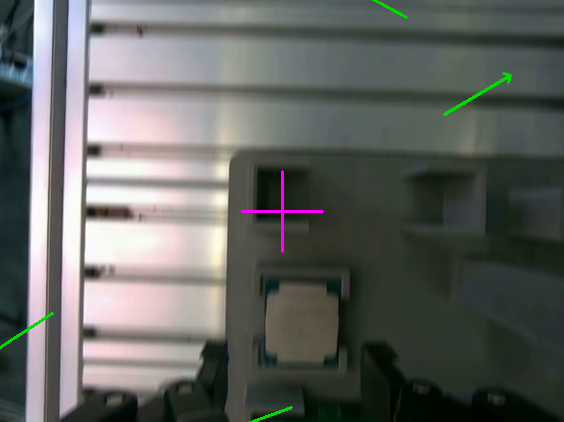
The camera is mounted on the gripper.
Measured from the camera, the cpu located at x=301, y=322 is 8.8 inches away.
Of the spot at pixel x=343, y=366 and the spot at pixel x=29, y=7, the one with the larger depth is the spot at pixel x=29, y=7.
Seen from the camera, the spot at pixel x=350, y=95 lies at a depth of 9.6 inches.
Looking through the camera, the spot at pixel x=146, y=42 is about 9.5 inches away.
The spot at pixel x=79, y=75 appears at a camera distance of 9.5 inches.
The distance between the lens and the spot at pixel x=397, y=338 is 9.5 inches.
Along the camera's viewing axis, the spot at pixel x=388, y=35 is 9.6 inches out.
